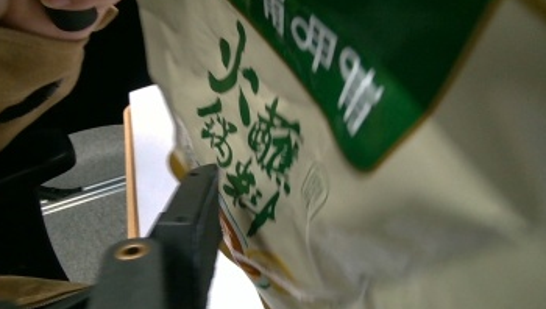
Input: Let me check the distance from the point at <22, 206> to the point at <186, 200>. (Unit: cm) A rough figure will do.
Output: around 32 cm
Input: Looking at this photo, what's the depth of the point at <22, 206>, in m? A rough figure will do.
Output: around 0.32 m
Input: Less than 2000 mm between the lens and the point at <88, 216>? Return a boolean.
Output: true
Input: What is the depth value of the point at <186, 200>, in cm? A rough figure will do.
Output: around 9 cm
